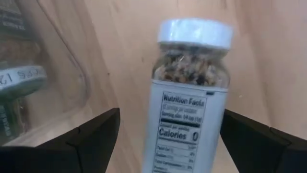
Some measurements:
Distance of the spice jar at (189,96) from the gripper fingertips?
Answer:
0.038 metres.
